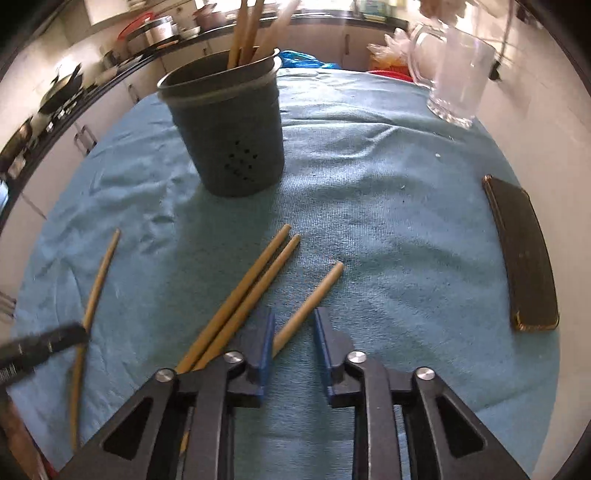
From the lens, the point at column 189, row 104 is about 4 inches away.
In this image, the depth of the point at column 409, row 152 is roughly 7 inches.
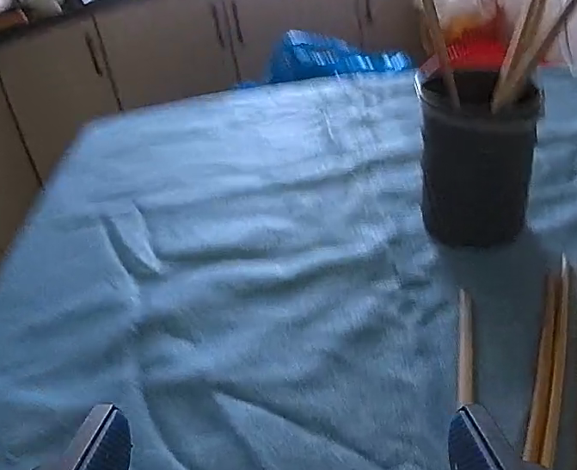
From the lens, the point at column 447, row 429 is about 9 inches away.
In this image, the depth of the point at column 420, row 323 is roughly 12 inches.
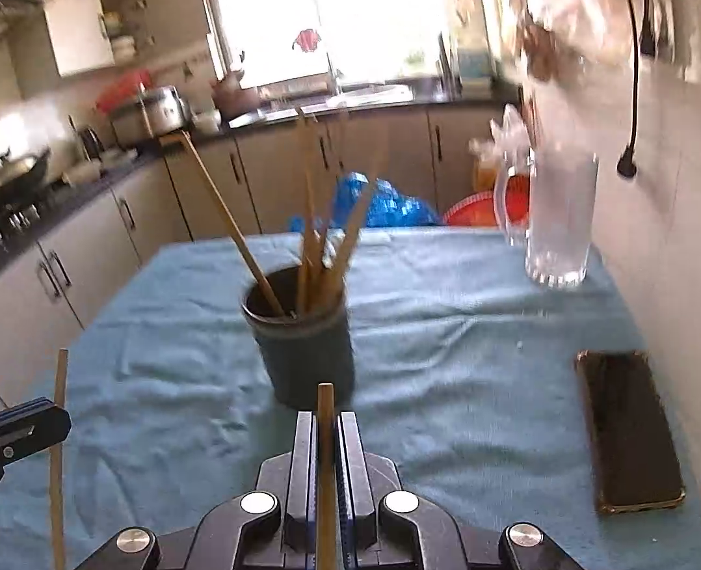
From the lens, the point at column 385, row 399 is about 13 inches away.
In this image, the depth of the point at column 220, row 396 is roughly 14 inches.
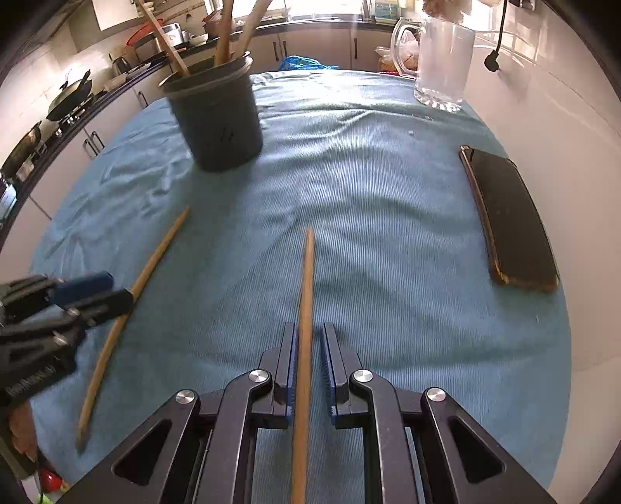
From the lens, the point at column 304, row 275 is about 6 inches away.
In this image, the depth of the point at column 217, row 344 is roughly 5 inches.
